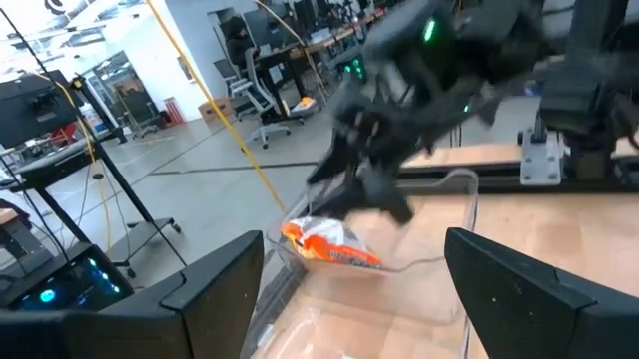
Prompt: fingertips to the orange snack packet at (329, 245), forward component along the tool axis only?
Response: about 25.4 cm

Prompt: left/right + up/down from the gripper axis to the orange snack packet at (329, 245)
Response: 0.1 cm left; 15.5 cm down

